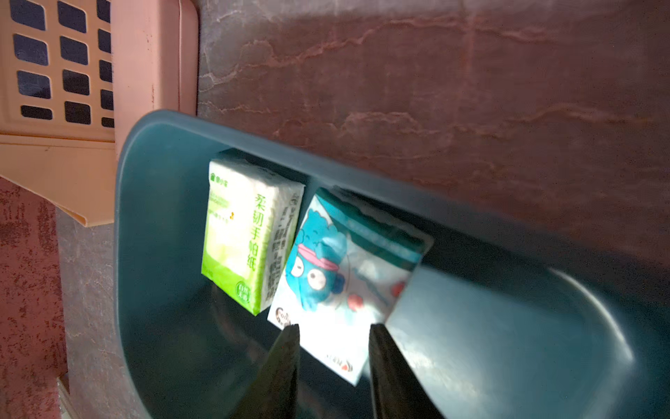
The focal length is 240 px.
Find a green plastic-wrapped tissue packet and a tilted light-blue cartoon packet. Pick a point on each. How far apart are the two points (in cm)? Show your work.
Green plastic-wrapped tissue packet: pixel (235, 232), depth ≈ 13.3 cm
Tilted light-blue cartoon packet: pixel (348, 261), depth ≈ 10.2 cm
Gap across the image ≈ 6.2 cm
Depth gap = 13.3 - 10.2 = 3.1 cm
Straight-line distance = √(gap across the image² + depth gap²) = √(6.2² + 3.1²) = 6.9 cm
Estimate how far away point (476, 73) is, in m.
0.100
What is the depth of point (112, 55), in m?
0.183
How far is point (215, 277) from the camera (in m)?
0.146
